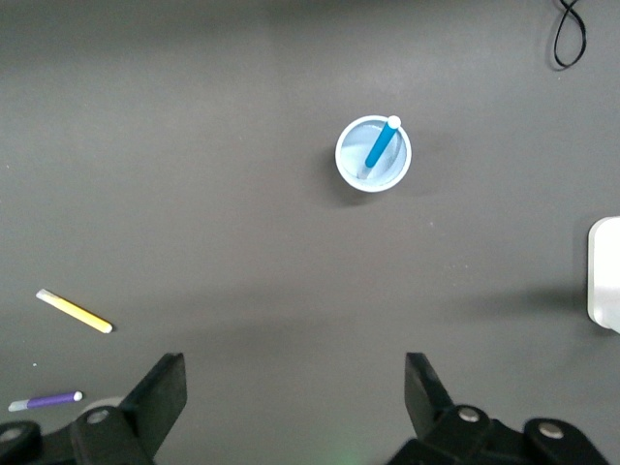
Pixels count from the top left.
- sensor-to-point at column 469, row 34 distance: 0.504 m
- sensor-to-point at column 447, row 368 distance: 0.603 m
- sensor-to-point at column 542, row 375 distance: 0.595 m
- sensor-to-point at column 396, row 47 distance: 0.514 m
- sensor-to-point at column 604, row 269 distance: 0.539 m
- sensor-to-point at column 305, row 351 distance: 0.614 m
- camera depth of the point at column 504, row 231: 0.553 m
